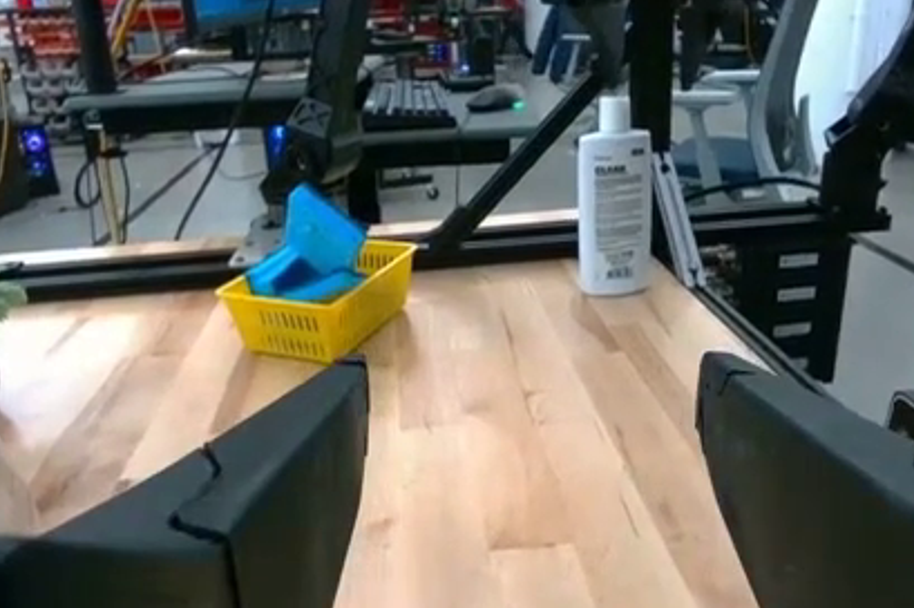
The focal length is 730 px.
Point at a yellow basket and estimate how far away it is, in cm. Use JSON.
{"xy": [313, 331], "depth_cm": 56.9}
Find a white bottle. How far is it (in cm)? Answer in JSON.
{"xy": [615, 168], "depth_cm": 65.8}
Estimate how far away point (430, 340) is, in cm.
61.7
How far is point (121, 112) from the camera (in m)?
1.236
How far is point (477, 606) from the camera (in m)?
0.343
